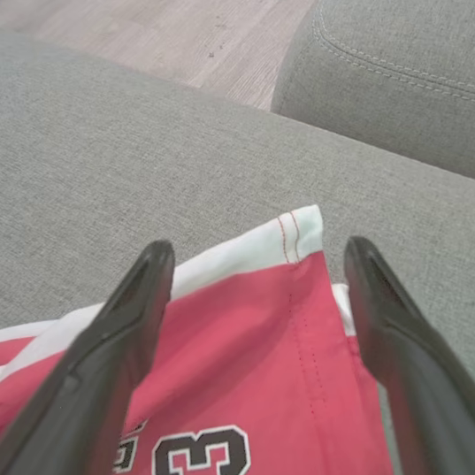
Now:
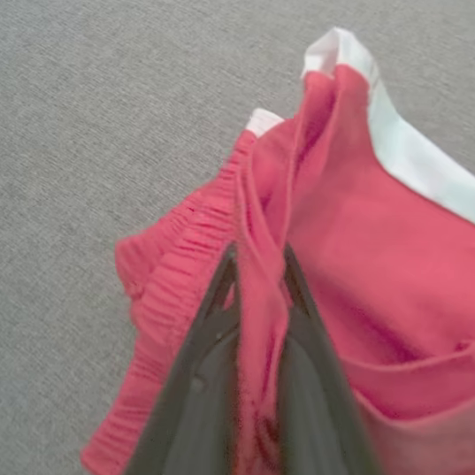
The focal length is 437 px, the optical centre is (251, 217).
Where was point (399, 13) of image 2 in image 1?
[211, 186]
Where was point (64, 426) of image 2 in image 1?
out of view
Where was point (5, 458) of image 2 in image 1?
out of view
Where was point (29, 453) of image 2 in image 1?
out of view
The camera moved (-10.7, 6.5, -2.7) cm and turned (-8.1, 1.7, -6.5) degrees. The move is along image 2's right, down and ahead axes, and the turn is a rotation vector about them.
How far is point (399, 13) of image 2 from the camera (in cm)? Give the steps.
Match in image 1: (211, 186)
Lens distortion: small
Corrected for the turn = (211, 186) rotated by (8.1, -1.7, 6.5) degrees = (204, 118)
Parallax in x = 204 - 399 = -195 px
Pixels from centre = 204 - 251 = -47 px
Depth = (focal length · move right - pixels from centre · move ahead) / parallax = (437 · (-10.7) - (-47) · (-2.7)) / (-195) = (-4675.9 - 126.9) / (-195) = -4802.8 / (-195) = 24.6 cm
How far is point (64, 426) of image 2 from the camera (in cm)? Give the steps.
Match in image 1: out of view, so can't triangulate
Depth by eye ≈ 15.1 cm
